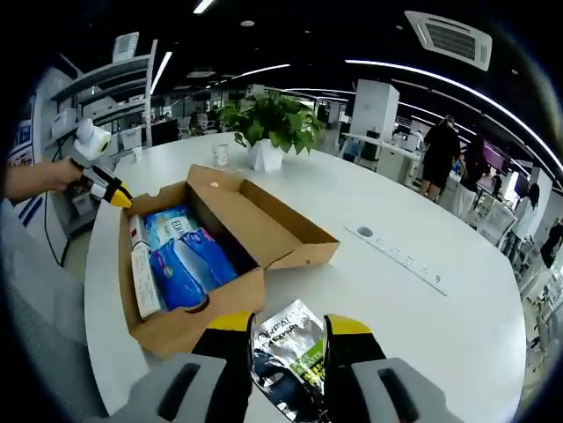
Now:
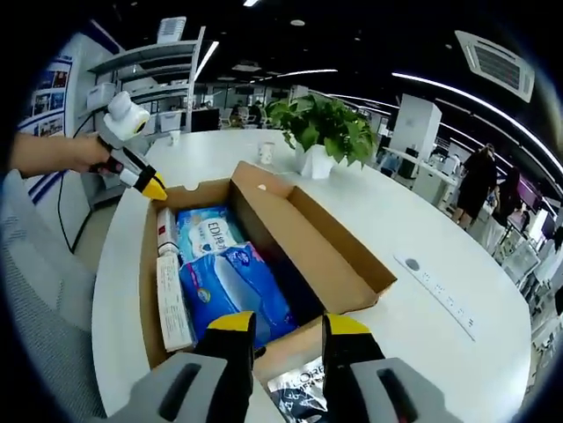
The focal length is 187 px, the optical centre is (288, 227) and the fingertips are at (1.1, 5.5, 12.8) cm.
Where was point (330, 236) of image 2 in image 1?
[278, 217]
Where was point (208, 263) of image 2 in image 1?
[170, 246]
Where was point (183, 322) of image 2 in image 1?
[153, 292]
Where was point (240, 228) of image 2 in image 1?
[198, 222]
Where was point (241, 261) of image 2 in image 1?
[194, 240]
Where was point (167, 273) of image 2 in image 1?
[140, 261]
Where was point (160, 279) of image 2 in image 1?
[135, 267]
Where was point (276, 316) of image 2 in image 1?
[224, 278]
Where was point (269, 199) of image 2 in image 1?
[222, 194]
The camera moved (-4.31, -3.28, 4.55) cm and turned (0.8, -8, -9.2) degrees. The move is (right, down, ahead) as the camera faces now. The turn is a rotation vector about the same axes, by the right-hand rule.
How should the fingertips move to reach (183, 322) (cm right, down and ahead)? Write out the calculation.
In image 1: (153, 292)
Lens distortion: too large to triangulate
Estimated depth ≈ 13.4 cm
Right of the camera ≈ -9.5 cm
Down from the camera ≈ 8.6 cm
Offset = (right, down, depth) − fingertips = (-9.5, 8.6, 13.4) − (1.1, 5.5, 12.8) = (-10.6, 3.1, 0.6) cm
Between the fingers? no
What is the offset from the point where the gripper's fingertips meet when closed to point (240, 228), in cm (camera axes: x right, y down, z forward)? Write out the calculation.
In image 1: (198, 222)
Lens distortion: too large to triangulate
Estimated depth ≈ 30.8 cm
Right of the camera ≈ -8.1 cm
Down from the camera ≈ 0.2 cm
Offset = (right, down, depth) − fingertips = (-8.1, 0.2, 30.8) − (1.1, 5.5, 12.8) = (-9.2, -5.3, 18.0) cm
Between the fingers? no
